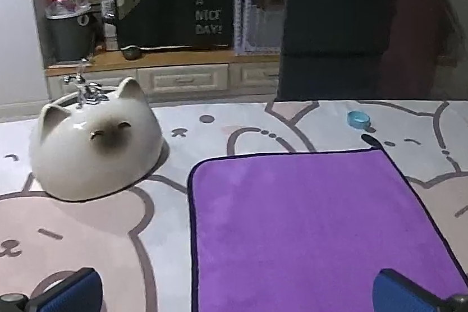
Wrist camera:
The purple towel at (293, 235): which way does the white cat-shaped ceramic bowl at (87, 151) have to move to get there, right or left?
Options: left | right
right
Is the white cat-shaped ceramic bowl at (87, 151) too big across to fit between gripper fingers set to 20 centimetres?
Options: No | Yes
No
The white cat-shaped ceramic bowl at (87, 151) stays put; if you carried the small blue cap at (358, 118) there, would you move it right or left across the image?
Options: left | right
left
If the robot picked up the purple towel at (293, 235) and carried it over to the white cat-shaped ceramic bowl at (87, 151), would it move up or down in the image?
Options: up | down
up
